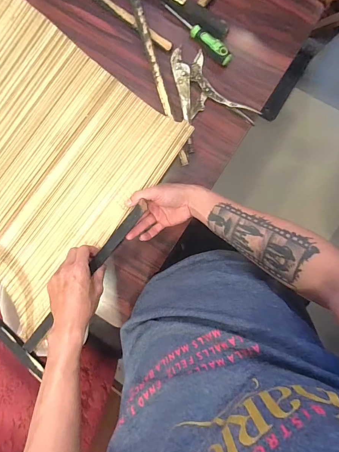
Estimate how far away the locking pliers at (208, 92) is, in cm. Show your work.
Opposite edges: (179, 47), (252, 125)
True span across the line of sight ~ 22.3 cm
Span in the image = sqrt((252 - 179)**2 + (125 - 47)**2) = 107 px
Focal length ~ 280 px
Depth = focal length * true span / span in the image = 280 * 22.3 / 107 = 58.4 cm
